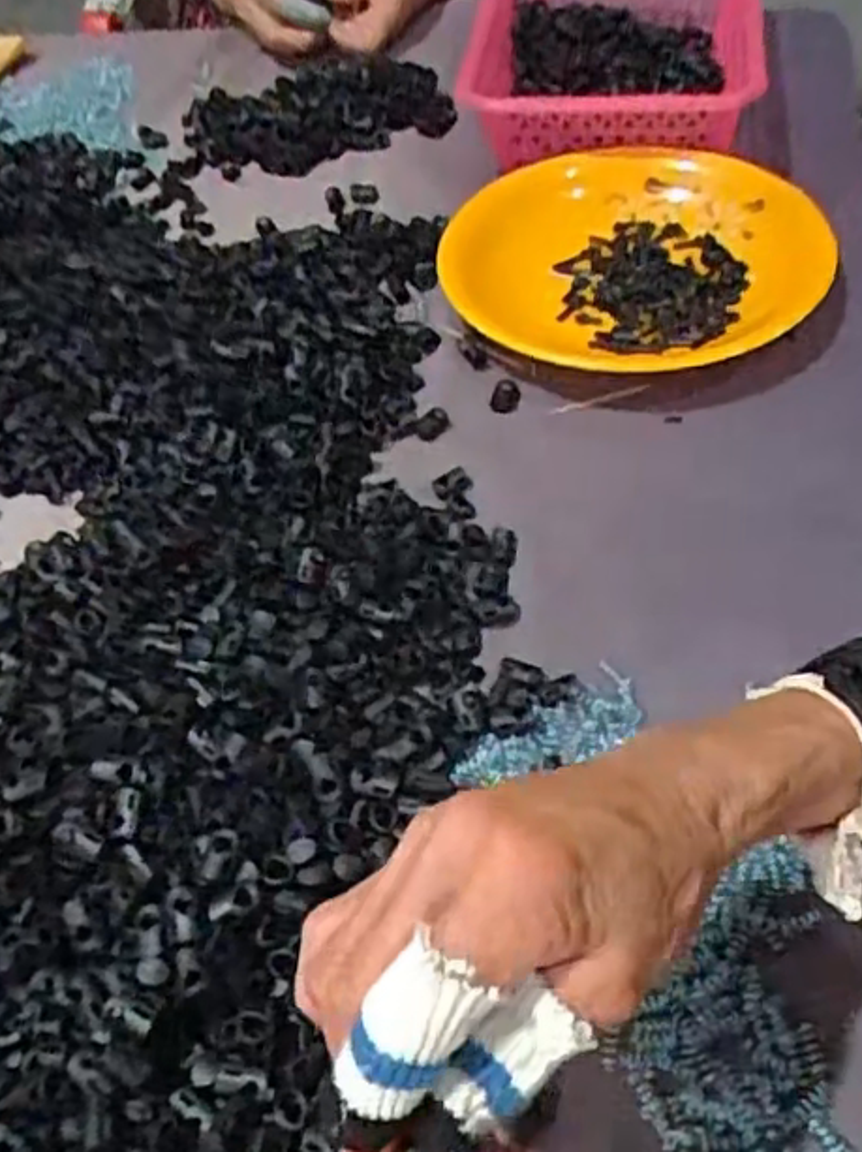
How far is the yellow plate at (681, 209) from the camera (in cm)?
67.4
